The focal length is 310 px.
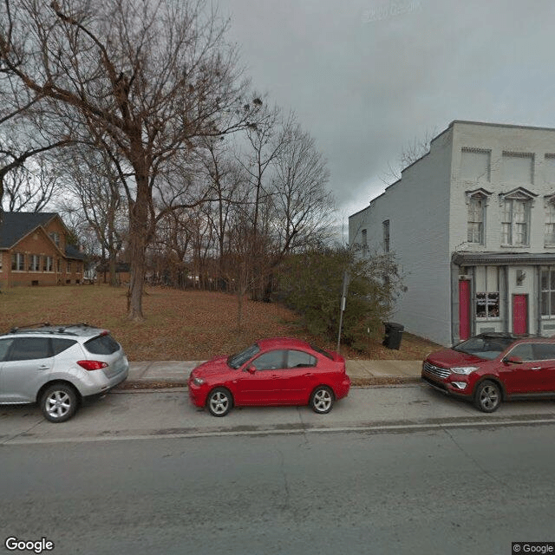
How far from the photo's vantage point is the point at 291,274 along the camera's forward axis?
11422 mm

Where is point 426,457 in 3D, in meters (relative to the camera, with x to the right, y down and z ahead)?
(2.09, 2.53, 4.35)

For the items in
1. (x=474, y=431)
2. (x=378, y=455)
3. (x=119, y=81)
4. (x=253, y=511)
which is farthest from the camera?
(x=119, y=81)

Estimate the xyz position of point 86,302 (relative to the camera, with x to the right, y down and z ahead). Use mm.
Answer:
(-12663, 1637, 20516)

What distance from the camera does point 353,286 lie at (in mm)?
10695

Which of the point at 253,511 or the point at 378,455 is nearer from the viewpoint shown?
the point at 253,511

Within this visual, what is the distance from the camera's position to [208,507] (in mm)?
3266

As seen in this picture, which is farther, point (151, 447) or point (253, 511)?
point (151, 447)

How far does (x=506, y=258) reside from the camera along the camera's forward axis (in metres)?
12.7

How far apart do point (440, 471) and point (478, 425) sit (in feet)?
6.89

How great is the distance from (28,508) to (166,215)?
14720 millimetres

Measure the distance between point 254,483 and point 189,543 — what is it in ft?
3.45

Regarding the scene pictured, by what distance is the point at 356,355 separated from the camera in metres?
10.4

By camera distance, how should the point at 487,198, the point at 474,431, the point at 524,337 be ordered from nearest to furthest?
the point at 474,431, the point at 524,337, the point at 487,198

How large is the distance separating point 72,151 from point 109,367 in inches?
414

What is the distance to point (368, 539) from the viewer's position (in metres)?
2.83

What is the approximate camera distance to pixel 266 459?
4.25 m

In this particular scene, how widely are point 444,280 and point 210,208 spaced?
62.9 ft

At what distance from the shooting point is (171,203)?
21625 mm

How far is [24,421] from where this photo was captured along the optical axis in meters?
5.44

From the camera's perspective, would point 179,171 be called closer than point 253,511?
No

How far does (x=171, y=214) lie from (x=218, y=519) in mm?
15966

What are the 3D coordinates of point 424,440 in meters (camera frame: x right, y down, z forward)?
(2.32, 2.57, 4.89)
